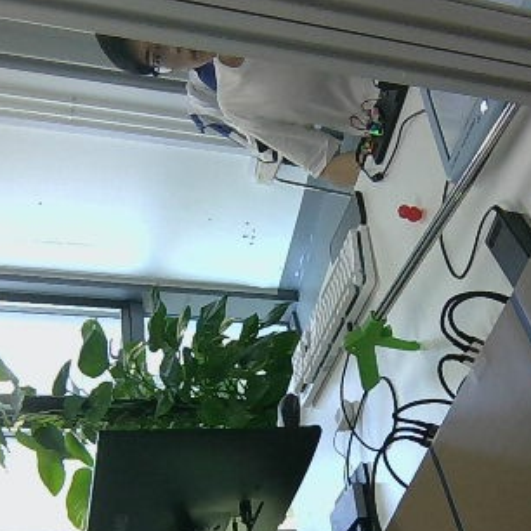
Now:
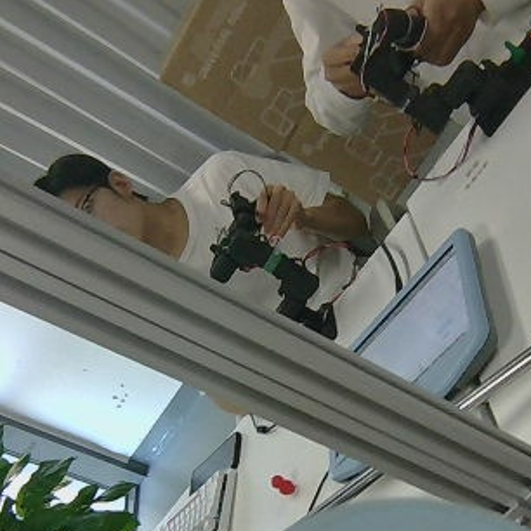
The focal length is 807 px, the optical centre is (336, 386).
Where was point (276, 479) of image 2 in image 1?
[403, 209]
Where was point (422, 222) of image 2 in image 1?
out of view
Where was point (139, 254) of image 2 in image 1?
out of view
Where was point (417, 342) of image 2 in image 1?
hidden
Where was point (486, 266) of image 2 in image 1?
out of view
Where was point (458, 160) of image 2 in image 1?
out of view
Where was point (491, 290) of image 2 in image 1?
out of view
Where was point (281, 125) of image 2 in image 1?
out of view
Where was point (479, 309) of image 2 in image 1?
out of view
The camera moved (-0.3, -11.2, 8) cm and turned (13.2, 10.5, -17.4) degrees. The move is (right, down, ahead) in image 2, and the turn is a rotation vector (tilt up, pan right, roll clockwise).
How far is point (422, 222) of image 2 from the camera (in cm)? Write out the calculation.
Same point in image 1: out of view, so can't triangulate
Estimated depth ≈ 116.0 cm
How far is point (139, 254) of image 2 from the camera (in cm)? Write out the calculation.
Same point in image 1: out of view, so can't triangulate
Estimated depth ≈ 45.6 cm
